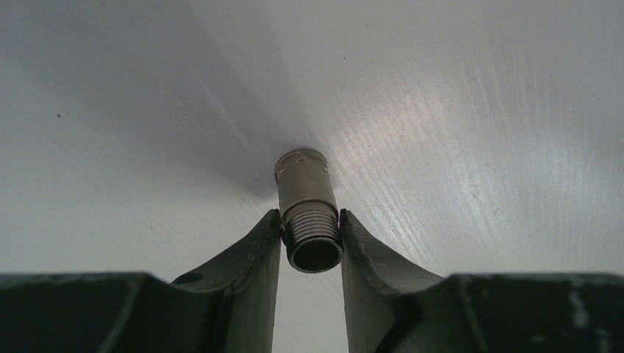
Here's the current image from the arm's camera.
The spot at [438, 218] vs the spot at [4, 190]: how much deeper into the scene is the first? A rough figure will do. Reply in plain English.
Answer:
Taking the spot at [4, 190] as the reference, the spot at [438, 218] is farther away by 0.05m.
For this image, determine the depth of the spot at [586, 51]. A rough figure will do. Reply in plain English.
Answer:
Measured from the camera, the spot at [586, 51] is 0.13m away.
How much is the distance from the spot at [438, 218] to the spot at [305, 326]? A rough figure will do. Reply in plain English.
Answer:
The vector from the spot at [438, 218] to the spot at [305, 326] has a length of 0.13m.
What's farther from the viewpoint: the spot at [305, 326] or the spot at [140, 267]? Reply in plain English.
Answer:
Of the pair the spot at [305, 326] and the spot at [140, 267], the one farther out is the spot at [305, 326].
